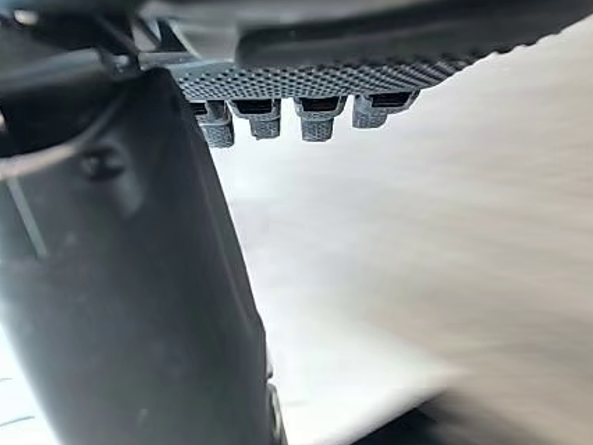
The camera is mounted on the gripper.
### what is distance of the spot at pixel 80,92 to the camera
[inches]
The distance from the camera to the spot at pixel 80,92 is 2.0 inches.

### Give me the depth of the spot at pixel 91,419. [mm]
The distance from the camera to the spot at pixel 91,419 is 58 millimetres.

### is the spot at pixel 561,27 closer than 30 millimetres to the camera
No

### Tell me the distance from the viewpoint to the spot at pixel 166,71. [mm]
The z-distance from the camera to the spot at pixel 166,71 is 59 millimetres.

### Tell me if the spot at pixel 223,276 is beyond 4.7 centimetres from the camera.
Yes

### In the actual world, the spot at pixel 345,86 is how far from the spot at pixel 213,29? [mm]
Measured in 3D, the distance from the spot at pixel 345,86 to the spot at pixel 213,29 is 44 millimetres.

